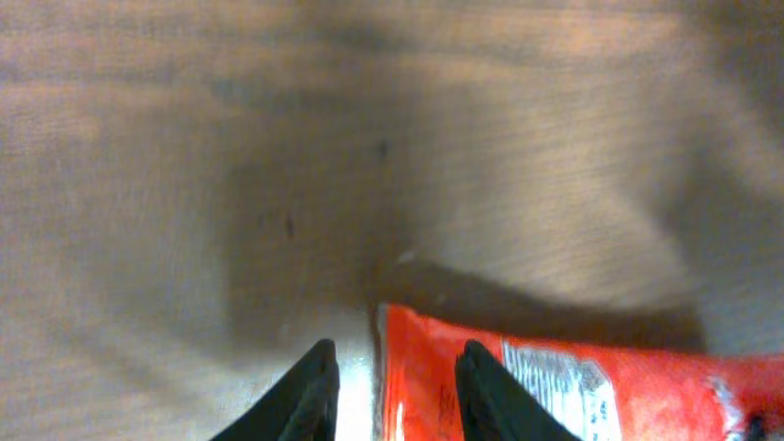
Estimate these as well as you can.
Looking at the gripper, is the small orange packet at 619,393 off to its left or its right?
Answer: right
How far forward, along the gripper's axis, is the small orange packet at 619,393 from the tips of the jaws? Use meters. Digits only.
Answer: 0.014
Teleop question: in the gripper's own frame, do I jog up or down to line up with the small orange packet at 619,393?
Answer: down
